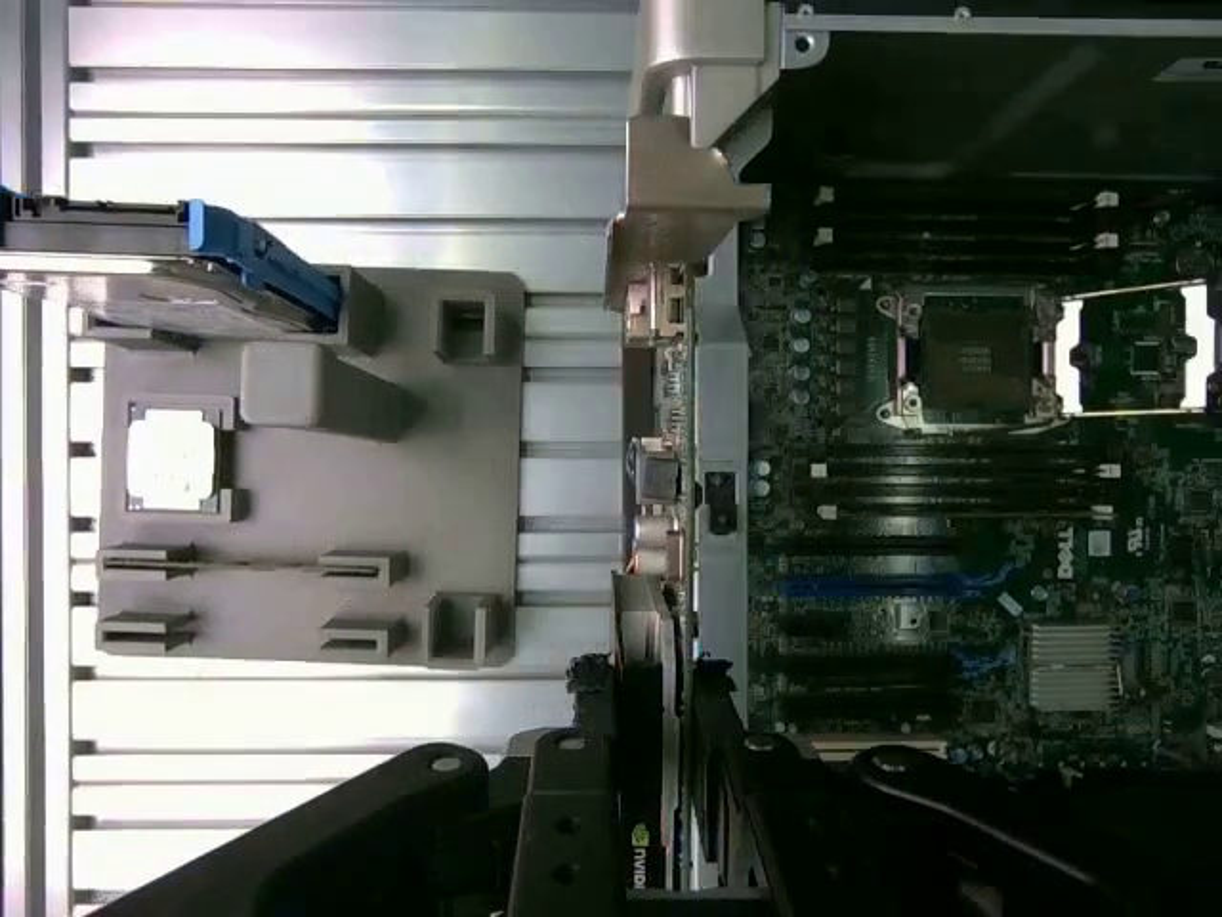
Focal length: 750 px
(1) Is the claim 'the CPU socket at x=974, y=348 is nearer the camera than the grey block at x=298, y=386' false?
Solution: yes
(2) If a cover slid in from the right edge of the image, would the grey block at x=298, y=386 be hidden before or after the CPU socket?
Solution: after
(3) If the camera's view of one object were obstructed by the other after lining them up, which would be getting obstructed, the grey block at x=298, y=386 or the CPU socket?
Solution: the CPU socket
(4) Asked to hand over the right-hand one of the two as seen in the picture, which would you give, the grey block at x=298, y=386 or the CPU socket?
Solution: the CPU socket
